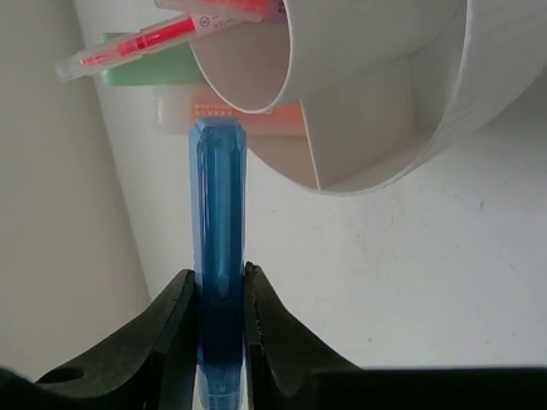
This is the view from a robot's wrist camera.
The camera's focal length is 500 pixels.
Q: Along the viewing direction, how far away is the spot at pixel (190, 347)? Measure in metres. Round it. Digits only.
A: 0.11
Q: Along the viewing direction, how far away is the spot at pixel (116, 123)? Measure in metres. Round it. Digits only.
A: 0.63
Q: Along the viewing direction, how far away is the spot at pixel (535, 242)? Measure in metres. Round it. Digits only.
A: 0.25
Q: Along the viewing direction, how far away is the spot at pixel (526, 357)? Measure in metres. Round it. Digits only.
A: 0.29
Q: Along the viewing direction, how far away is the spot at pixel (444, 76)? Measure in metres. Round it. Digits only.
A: 0.23
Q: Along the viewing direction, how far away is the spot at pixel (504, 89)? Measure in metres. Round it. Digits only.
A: 0.17
